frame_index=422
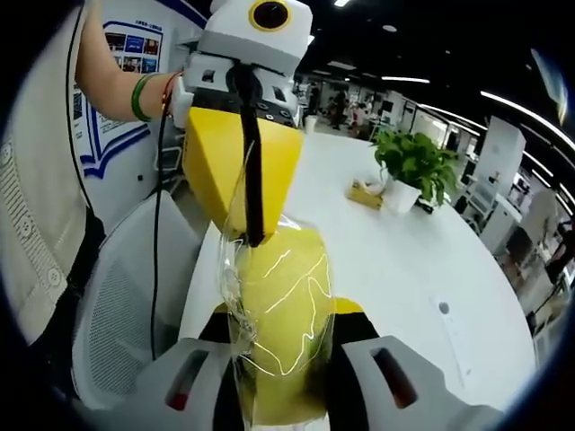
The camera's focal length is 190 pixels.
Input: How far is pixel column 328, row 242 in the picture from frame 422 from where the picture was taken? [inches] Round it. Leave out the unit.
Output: 19
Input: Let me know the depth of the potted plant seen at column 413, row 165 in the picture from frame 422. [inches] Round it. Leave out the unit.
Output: 20
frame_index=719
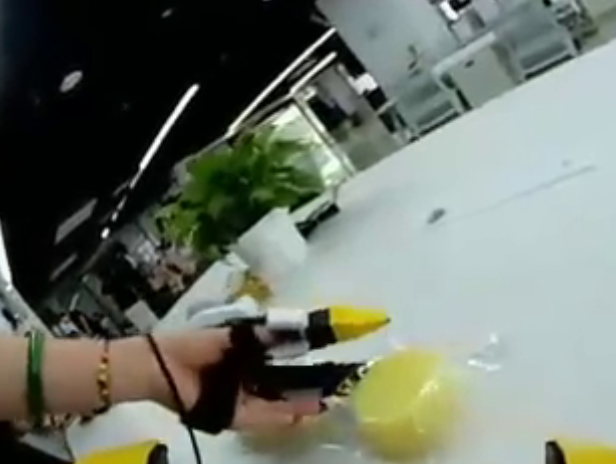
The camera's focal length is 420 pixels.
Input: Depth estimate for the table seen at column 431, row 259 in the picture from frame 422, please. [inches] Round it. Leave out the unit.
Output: 18
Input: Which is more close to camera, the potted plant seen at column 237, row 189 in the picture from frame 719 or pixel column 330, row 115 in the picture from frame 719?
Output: potted plant seen at column 237, row 189 in the picture from frame 719
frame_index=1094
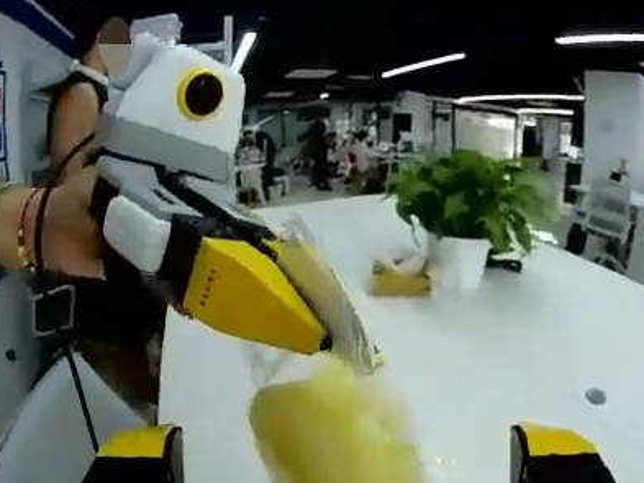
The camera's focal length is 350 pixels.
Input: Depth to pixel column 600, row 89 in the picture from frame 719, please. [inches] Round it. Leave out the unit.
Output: 22
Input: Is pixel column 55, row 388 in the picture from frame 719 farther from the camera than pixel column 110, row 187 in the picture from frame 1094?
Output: yep
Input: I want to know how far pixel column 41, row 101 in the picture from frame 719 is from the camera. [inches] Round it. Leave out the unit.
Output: 123
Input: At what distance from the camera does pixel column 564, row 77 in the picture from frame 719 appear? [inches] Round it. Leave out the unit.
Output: 29
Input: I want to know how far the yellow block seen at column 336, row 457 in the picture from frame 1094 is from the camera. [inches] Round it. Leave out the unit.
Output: 4
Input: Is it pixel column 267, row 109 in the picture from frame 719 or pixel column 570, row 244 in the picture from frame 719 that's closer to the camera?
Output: pixel column 570, row 244 in the picture from frame 719
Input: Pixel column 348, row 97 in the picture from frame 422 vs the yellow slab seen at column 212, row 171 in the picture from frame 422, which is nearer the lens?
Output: yellow slab seen at column 212, row 171 in the picture from frame 422
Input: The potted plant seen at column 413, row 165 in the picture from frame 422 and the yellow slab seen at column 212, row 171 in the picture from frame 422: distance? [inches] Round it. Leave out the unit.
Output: 25
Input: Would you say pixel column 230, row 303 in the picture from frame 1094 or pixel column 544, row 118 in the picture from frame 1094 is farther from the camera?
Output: pixel column 544, row 118 in the picture from frame 1094
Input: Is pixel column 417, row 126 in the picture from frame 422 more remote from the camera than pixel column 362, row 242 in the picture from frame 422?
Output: yep
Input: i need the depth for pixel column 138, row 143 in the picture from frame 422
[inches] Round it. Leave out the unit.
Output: 53
